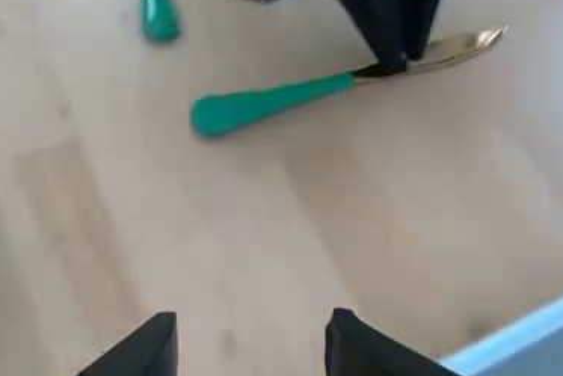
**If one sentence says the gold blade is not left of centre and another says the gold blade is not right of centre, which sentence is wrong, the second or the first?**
The second

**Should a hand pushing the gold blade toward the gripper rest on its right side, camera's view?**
Yes

